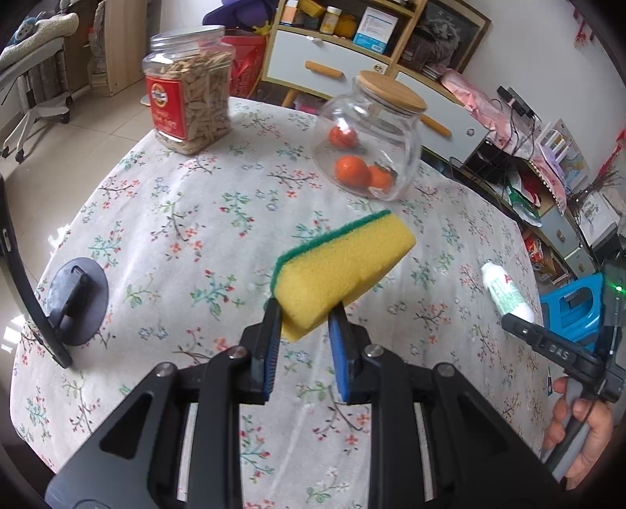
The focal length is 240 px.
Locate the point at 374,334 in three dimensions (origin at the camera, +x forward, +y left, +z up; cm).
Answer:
(19.4, -6.1, -7.6)

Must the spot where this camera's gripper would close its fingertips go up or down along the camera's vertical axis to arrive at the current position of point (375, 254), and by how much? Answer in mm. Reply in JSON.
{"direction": "up", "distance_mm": 31}

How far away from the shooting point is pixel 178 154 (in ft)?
0.829

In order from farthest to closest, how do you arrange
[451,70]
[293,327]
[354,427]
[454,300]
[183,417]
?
[451,70] → [454,300] → [354,427] → [293,327] → [183,417]

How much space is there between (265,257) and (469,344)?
25.1 centimetres

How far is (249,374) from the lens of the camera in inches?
2.76

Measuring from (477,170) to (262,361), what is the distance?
3.145ft

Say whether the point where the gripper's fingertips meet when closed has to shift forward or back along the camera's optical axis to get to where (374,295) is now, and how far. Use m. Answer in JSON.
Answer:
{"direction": "forward", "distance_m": 0.083}

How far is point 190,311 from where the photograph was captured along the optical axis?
0.166m

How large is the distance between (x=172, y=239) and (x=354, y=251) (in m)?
0.159

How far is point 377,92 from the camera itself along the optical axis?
0.191 m

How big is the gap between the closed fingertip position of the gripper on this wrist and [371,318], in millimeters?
97

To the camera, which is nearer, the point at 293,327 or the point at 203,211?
the point at 293,327

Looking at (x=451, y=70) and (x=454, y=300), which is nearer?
(x=454, y=300)

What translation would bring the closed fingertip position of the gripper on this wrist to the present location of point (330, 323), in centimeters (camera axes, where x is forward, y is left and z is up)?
(-2.8, -1.2, 0.1)

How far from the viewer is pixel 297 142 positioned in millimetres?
303

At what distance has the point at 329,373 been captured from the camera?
16.8cm

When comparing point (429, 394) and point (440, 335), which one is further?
point (440, 335)

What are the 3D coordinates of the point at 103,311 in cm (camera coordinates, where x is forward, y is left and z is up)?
(14.6, 16.9, -5.4)

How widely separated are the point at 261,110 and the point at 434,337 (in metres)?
0.387

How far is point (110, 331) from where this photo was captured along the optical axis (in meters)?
0.137

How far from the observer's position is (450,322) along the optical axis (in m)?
0.225

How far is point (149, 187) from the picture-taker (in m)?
0.219

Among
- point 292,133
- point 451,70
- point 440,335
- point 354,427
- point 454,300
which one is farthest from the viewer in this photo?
point 451,70

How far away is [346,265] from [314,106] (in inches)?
33.39

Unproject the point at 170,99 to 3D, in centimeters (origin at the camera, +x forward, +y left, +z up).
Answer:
(19.1, 14.2, 15.6)

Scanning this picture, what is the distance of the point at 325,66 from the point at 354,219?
24.25 inches
